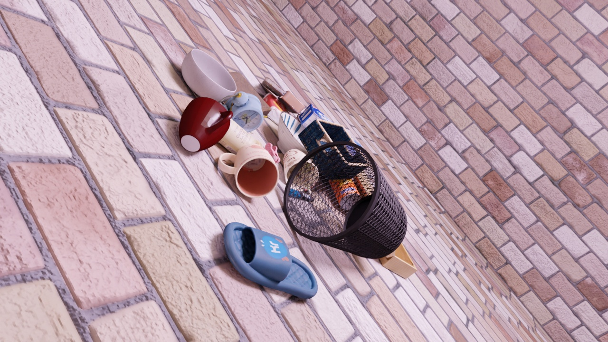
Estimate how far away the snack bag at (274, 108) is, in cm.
133.5
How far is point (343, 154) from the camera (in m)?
1.110
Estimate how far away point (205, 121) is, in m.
0.742
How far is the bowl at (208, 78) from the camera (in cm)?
100.0
